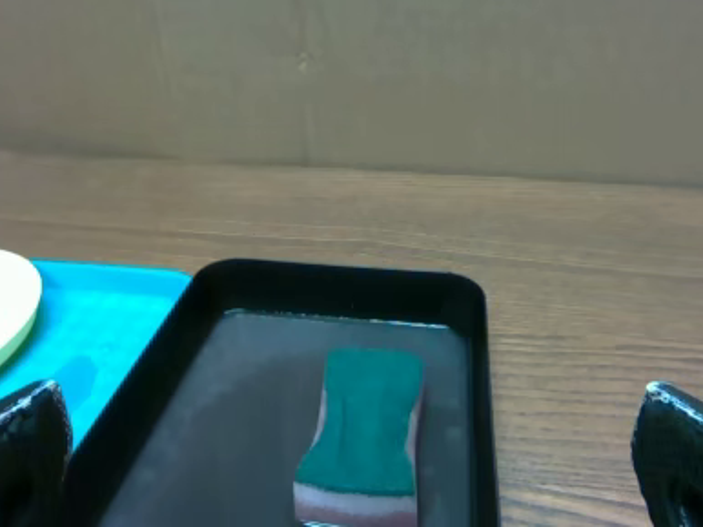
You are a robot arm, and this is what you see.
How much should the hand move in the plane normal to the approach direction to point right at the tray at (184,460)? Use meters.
left by 0.085, down by 0.178

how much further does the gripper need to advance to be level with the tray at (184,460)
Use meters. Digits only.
0.147

